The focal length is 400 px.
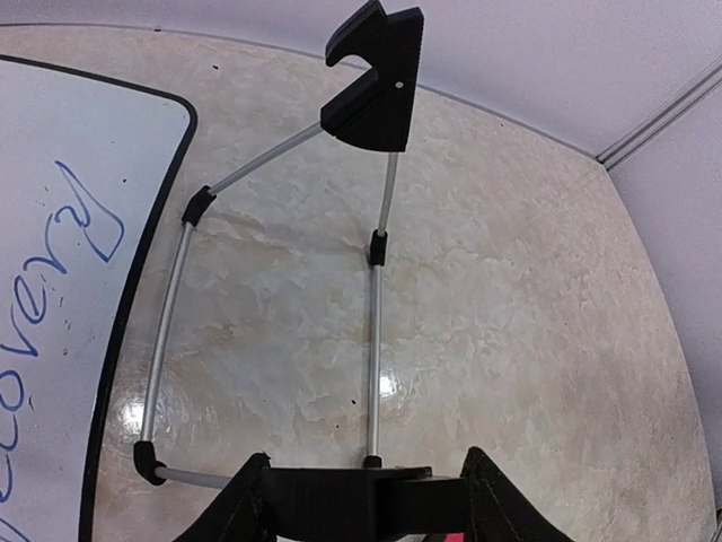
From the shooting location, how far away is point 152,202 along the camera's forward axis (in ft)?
0.69

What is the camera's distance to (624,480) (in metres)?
0.30

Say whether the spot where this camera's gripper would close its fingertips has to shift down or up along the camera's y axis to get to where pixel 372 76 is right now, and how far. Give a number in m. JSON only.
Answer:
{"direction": "up", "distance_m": 0.129}

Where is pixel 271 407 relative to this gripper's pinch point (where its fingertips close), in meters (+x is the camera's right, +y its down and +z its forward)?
(-0.049, 0.020, 0.102)

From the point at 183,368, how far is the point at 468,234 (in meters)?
0.25

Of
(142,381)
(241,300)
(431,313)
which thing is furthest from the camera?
(431,313)

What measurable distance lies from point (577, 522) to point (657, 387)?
0.26 metres

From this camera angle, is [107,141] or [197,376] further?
[107,141]

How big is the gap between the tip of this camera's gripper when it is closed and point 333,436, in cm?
11.8

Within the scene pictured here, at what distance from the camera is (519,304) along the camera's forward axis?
12.89 inches

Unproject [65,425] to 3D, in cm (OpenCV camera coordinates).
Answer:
(-13.8, 7.2, 14.0)

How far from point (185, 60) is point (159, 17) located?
0.09 meters

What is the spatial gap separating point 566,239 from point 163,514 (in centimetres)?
45.9

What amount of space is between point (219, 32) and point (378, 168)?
21.7 centimetres

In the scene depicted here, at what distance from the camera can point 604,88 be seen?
1.641 feet

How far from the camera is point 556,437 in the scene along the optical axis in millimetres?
282

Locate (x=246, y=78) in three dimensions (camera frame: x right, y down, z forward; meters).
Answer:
(-0.096, -0.160, 0.295)

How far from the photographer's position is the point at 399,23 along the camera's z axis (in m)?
0.13

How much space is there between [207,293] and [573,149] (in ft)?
2.21

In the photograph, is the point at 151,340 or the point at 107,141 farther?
the point at 107,141

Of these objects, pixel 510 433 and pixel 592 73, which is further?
pixel 592 73

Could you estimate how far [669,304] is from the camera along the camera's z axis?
1.926 feet

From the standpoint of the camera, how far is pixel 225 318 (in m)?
0.20

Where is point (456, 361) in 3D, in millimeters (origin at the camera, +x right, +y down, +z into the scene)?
(65, 63, 267)

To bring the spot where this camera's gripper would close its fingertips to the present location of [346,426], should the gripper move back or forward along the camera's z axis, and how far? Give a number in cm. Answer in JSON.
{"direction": "forward", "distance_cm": 11.7}

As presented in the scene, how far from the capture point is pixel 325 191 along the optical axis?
0.28 metres

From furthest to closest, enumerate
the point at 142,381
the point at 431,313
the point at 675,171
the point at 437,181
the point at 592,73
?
1. the point at 675,171
2. the point at 592,73
3. the point at 437,181
4. the point at 431,313
5. the point at 142,381
